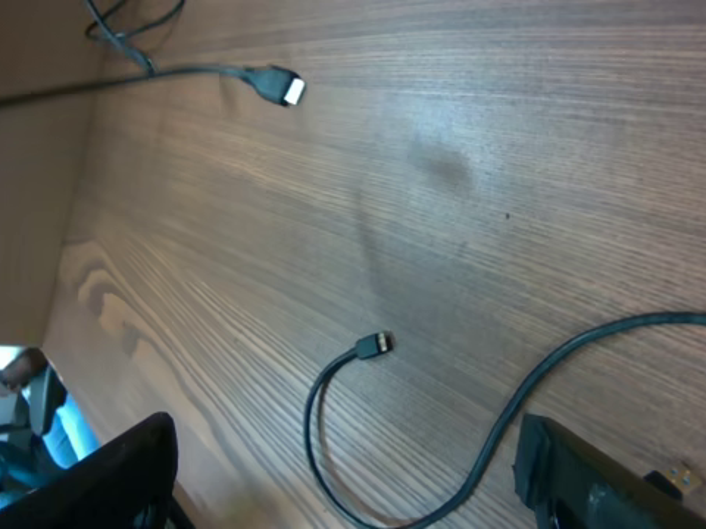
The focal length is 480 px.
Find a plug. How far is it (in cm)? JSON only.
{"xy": [375, 344], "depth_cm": 34.2}
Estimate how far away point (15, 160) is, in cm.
73.1
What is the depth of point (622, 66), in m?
0.257
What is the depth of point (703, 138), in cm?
23.0
